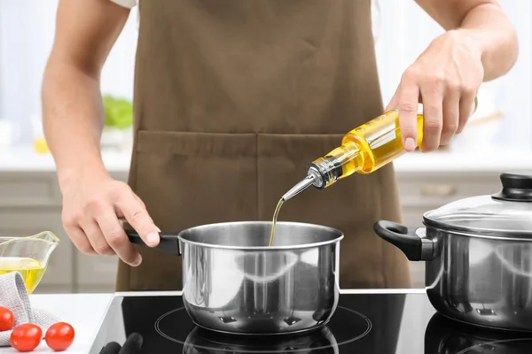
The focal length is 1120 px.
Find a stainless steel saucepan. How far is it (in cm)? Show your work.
Position in the image: (257, 274)
Edge pixels: (129, 239), (337, 283)
Size in pixels = sqrt((337 - 129)^2 + (283 - 239)^2) = 213 px
Physical size: about 21.3 cm
Depth = focal length * physical size / size in pixels = 1120 * 21.3 / 213 = 112.0 cm
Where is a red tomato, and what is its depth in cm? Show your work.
Position in the image: (26, 337)
Edge pixels: (11, 344), (42, 330)
Size in pixels = sqrt((42 - 11)^2 + (344 - 330)^2) = 34 px
Physical size: about 3.3 cm
Depth = focal length * physical size / size in pixels = 1120 * 3.3 / 34 = 108.7 cm
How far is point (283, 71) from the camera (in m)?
1.50
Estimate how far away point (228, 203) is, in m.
1.52
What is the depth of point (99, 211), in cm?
126.7
